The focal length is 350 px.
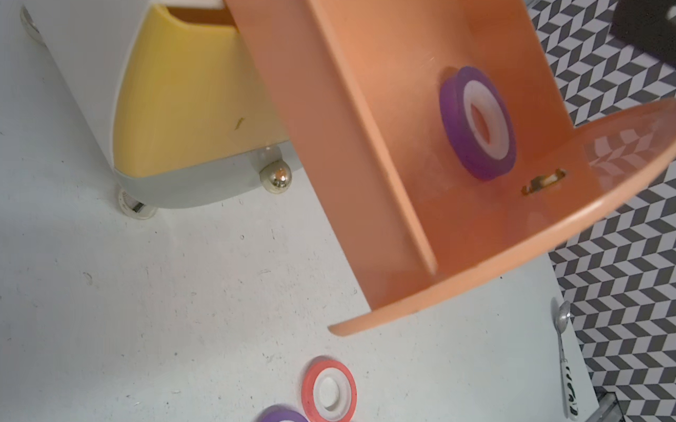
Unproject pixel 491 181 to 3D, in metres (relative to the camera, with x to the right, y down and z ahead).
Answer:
(0.081, -0.014, 0.206)

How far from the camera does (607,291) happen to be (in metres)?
0.701

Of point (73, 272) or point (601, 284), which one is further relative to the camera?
point (601, 284)

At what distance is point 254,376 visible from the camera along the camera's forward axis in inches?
10.08

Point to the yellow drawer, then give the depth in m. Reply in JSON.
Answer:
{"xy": [183, 97], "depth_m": 0.122}

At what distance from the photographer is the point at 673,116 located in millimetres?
140

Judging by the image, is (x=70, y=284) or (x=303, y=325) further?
(x=303, y=325)

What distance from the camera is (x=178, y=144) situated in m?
0.145

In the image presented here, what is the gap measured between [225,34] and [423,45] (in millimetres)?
127

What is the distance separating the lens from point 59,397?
172 mm

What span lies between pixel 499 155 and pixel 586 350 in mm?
696

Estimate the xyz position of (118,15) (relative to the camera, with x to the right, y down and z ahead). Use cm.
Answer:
(-6.4, -5.3, 10.0)

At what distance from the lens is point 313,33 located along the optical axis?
0.312 feet

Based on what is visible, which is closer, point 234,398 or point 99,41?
point 99,41

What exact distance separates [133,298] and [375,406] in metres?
0.235

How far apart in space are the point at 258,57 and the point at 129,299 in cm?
18.3

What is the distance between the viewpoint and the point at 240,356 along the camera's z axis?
0.253 meters

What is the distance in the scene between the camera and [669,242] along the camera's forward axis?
648 mm

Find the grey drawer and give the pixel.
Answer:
(193, 191)
